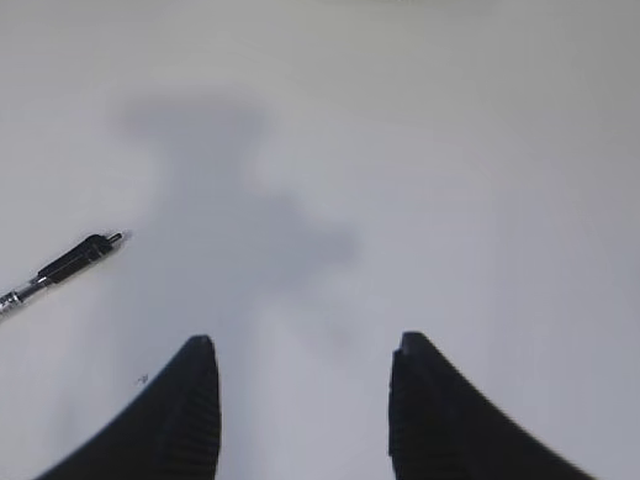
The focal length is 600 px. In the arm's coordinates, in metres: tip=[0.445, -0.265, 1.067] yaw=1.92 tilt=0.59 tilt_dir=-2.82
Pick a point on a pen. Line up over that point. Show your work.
Pen: pixel (96, 247)
Spot straight below the gripper: (287, 335)
Offset right in the image ≈ -0.127 m
Offset up in the image ≈ 0.059 m
Image right, in the arm's axes = (cos(yaw), sin(yaw)) = (cos(1.92), sin(1.92)) = (-0.342, 0.940)
Image up, in the arm's axes = (-sin(yaw), cos(yaw)) = (-0.940, -0.342)
Move = offset right · image right + offset up · image up = -0.127 · (-0.342, 0.940) + 0.059 · (-0.940, -0.342) = (-0.012, -0.140) m
Goal = tip + move = (0.445, -0.265) + (-0.012, -0.140) = (0.433, -0.405) m
Length of the move = √((-0.012)² + (-0.140)²) = 0.141 m
Lined up to begin with (within 0.02 m)? 0.141 ≥ 0.02, so no
